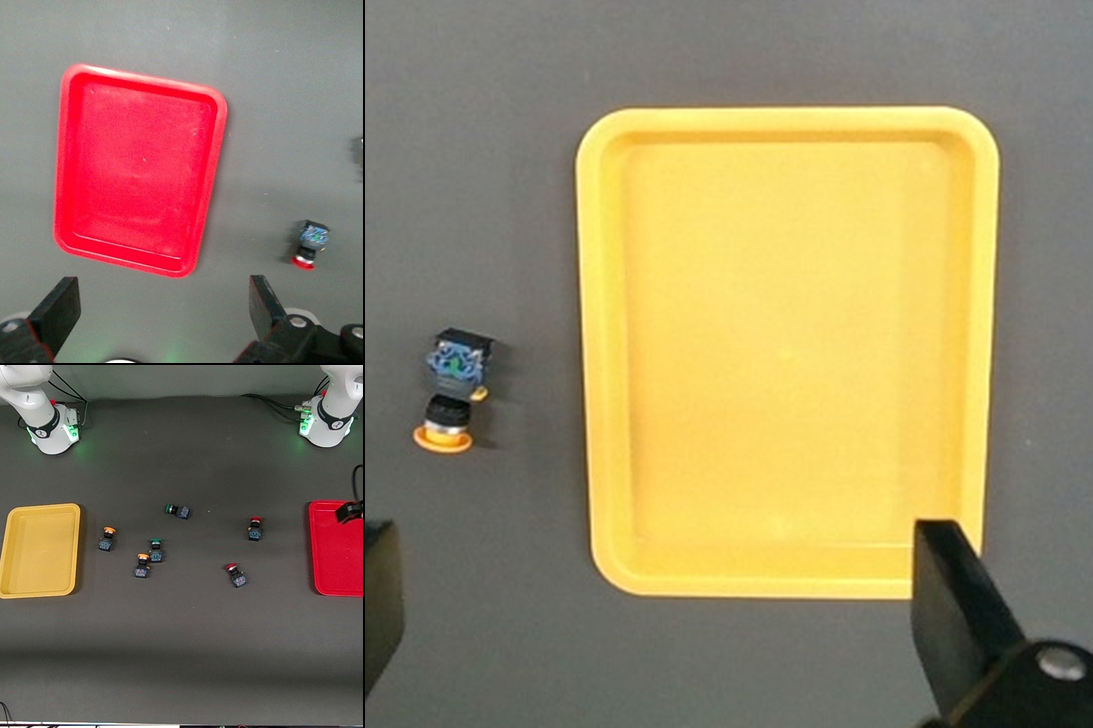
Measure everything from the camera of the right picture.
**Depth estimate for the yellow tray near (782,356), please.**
60.1 cm

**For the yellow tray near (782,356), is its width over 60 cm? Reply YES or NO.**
NO

